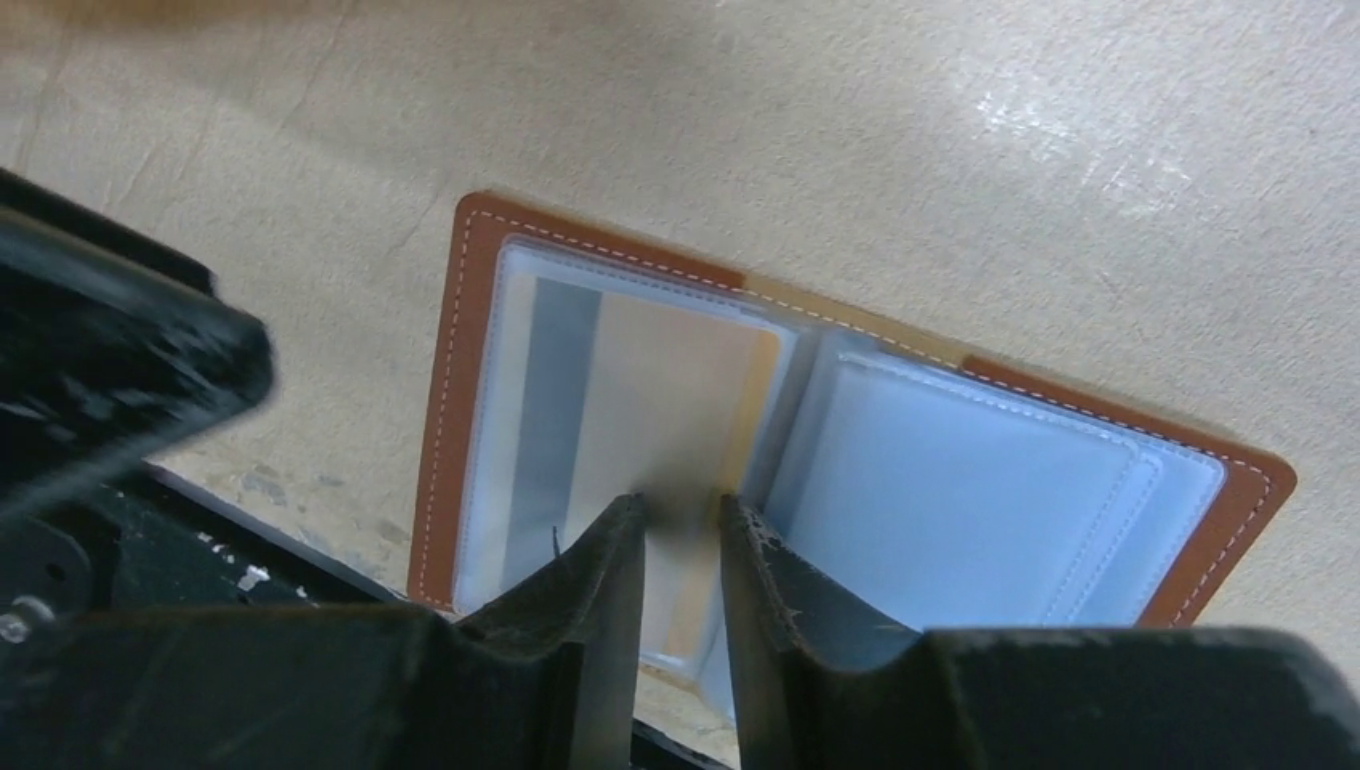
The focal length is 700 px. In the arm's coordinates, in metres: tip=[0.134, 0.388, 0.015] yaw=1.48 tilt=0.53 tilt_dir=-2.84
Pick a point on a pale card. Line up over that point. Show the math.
Pale card: at (674, 385)
Going straight down, the gripper lands at: (689, 507)
Gap right in the image ≈ -0.003 m
Gap up in the image ≈ 0.029 m
Image right, in the arm's axes = (cos(yaw), sin(yaw)) = (cos(1.48), sin(1.48)) = (0.091, 0.996)
Image up, in the arm's axes = (-sin(yaw), cos(yaw)) = (-0.996, 0.091)
Move = gap right · image right + gap up · image up = -0.003 · (0.091, 0.996) + 0.029 · (-0.996, 0.091) = (-0.029, 0.000) m
Target = tip + move = (0.134, 0.388) + (-0.029, 0.000) = (0.105, 0.388) m
Distance to move = √((-0.029)² + 0.000²) = 0.029 m
Lined up before moving (within 0.02 m)? 0.029 ≥ 0.02, so no
